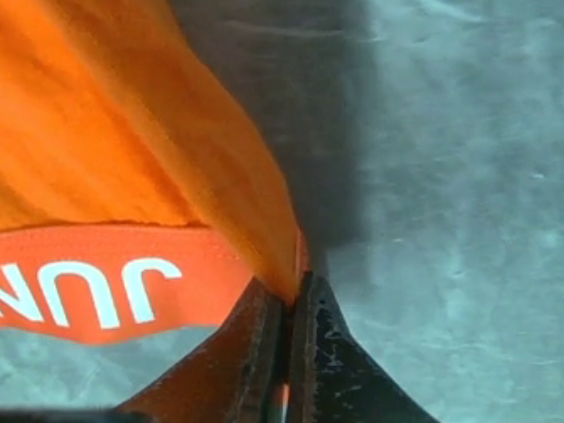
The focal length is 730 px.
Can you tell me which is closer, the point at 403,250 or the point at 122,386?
the point at 403,250

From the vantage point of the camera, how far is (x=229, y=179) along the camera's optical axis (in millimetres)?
140

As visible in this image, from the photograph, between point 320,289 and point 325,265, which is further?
point 325,265

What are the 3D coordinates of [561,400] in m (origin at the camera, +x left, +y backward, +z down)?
(-0.067, -0.171, 0.045)

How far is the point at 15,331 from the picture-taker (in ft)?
0.63

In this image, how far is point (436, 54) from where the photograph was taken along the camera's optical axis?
0.448ft

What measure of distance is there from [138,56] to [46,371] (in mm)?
102

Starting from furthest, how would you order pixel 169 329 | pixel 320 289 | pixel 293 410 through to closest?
pixel 169 329, pixel 320 289, pixel 293 410

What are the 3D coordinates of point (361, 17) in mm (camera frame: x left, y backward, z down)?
(-15, -136, -37)

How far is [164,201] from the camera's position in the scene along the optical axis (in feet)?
0.52

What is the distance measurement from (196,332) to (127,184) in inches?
1.68

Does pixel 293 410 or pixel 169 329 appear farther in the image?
pixel 169 329

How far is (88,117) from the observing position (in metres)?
0.15

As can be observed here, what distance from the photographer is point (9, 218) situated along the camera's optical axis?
0.17 m

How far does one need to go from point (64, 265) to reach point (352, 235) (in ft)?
0.22

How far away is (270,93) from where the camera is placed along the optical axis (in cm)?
14.7

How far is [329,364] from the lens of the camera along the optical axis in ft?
0.31

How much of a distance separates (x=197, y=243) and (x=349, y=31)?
58 millimetres

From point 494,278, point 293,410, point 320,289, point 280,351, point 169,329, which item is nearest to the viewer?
point 293,410

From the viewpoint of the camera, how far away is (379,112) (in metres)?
0.14

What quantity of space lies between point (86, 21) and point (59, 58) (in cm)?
1.9

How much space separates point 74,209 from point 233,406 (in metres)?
0.10

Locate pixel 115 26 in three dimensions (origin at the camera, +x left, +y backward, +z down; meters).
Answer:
(0.030, -0.132, -0.033)
